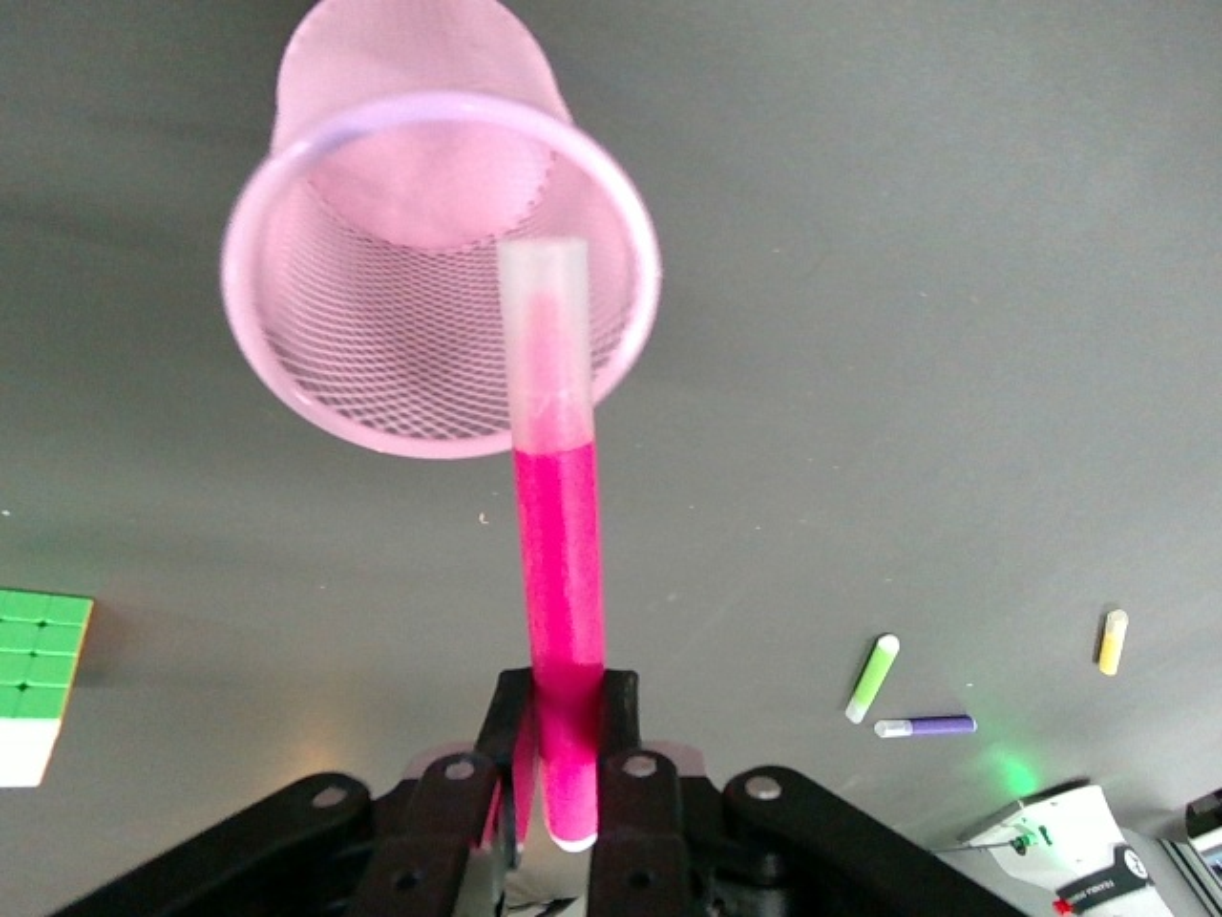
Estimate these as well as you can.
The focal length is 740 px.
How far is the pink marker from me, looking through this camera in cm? About 11.8 cm.
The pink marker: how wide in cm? About 1.4 cm.
